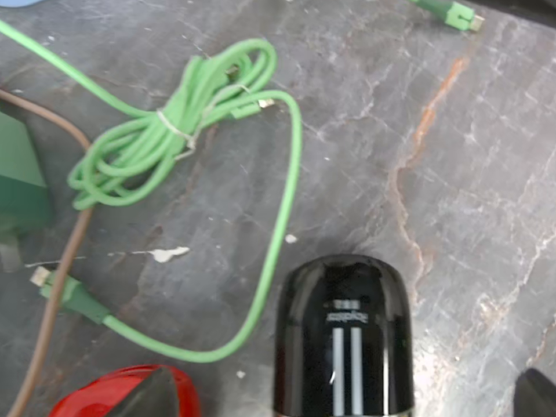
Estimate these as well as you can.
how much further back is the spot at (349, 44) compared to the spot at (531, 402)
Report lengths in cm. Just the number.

11.3

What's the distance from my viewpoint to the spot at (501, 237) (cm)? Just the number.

18.2

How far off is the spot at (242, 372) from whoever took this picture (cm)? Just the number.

18.5

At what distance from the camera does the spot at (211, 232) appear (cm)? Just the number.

19.1

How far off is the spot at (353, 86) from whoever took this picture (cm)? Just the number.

19.3

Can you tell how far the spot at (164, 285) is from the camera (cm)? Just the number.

19.1

